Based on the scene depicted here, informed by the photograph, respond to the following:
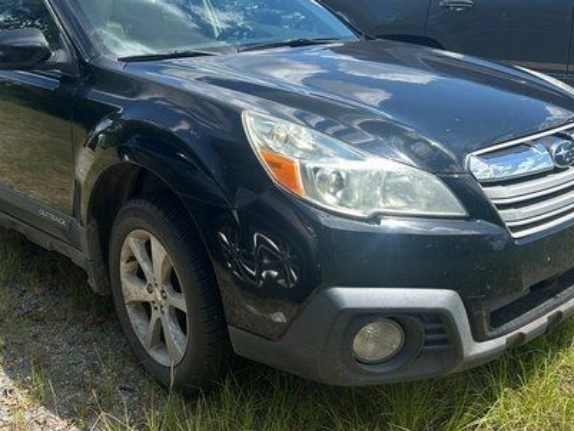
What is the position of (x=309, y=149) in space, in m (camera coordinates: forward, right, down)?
(2.34, 0.07, -0.20)

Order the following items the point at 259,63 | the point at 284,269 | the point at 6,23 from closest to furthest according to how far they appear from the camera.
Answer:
the point at 284,269 → the point at 259,63 → the point at 6,23

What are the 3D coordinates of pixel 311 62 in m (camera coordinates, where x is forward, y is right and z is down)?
(3.17, 0.10, -0.63)

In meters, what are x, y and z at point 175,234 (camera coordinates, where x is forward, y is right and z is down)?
(2.55, -0.37, 0.06)

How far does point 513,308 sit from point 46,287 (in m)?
2.38

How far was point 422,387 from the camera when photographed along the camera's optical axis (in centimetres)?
277

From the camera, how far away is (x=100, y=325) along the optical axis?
3467mm

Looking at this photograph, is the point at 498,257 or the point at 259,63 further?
the point at 259,63

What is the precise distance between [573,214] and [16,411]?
6.81 feet

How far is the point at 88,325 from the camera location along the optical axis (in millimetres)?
3474

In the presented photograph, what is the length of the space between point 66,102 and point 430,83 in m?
1.44

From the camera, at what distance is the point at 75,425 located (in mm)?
2711

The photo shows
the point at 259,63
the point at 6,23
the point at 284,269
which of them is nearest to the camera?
the point at 284,269

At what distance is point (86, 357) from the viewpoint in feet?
10.5

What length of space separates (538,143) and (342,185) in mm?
775

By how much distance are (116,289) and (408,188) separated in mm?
1306

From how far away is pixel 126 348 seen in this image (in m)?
3.26

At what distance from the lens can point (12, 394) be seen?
293 centimetres

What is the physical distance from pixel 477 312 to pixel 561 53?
3.27 meters

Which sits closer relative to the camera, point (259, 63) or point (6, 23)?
point (259, 63)

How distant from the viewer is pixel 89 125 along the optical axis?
9.71ft

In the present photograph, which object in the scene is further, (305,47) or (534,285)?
(305,47)

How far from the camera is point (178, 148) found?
8.33ft
